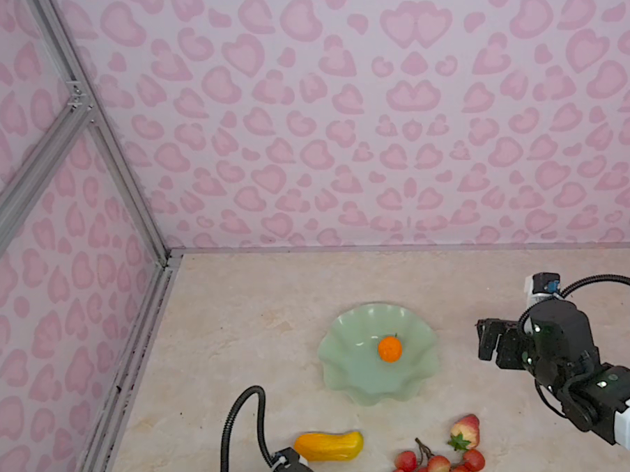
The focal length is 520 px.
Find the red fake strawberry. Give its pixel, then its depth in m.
(465, 431), 0.890 m
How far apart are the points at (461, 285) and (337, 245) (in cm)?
31.9
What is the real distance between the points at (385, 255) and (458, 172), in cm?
25.6
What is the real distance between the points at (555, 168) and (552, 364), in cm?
60.2
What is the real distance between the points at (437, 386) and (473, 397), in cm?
7.1
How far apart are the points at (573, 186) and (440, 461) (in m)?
0.677
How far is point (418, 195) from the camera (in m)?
1.160
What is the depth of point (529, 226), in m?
1.232
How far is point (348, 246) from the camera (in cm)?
126.1
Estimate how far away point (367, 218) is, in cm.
121.1
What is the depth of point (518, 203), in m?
1.178
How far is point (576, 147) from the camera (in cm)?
106.9
